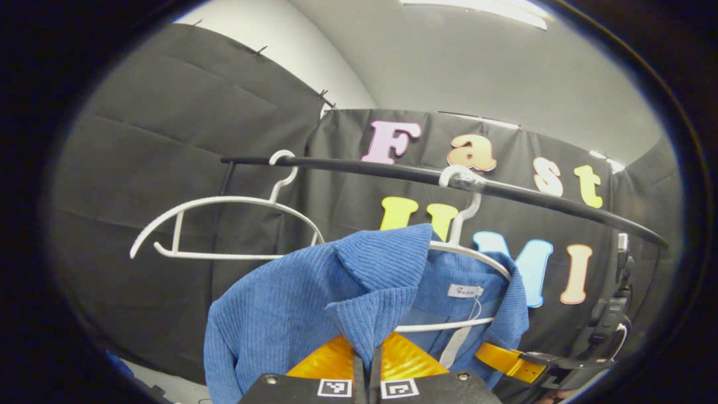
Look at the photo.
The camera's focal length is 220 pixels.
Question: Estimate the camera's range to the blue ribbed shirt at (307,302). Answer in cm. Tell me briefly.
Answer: The blue ribbed shirt at (307,302) sits about 14.4 centimeters away.

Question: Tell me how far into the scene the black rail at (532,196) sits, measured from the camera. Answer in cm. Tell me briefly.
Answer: Around 17.9 centimeters.

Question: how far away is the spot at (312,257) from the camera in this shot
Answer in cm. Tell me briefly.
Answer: Approximately 15.2 centimeters.

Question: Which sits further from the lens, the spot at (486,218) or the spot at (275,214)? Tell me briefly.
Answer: I'd go with the spot at (275,214).

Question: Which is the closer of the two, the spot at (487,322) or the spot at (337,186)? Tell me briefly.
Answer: The spot at (487,322).

